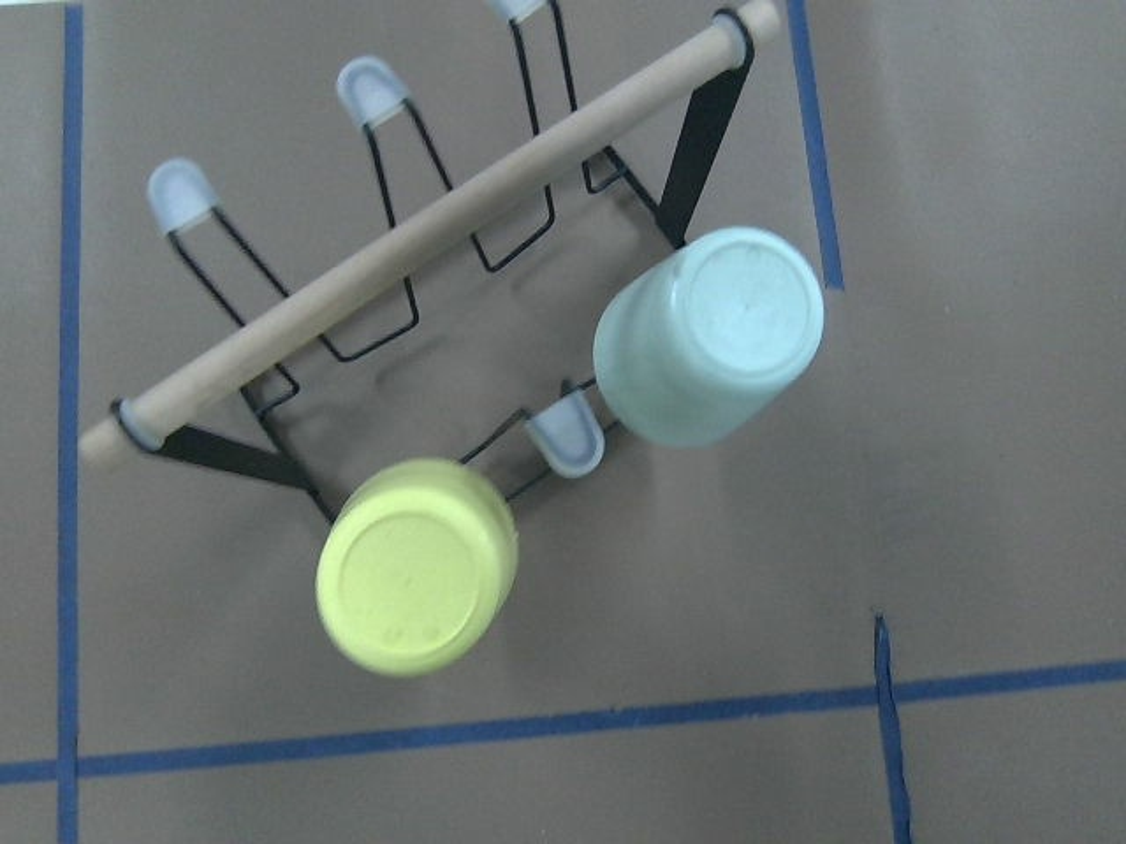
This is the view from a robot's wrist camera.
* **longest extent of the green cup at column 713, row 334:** 97 millimetres
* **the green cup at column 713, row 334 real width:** 64 millimetres
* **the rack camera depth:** 259 millimetres
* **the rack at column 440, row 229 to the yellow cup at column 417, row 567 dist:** 107 millimetres
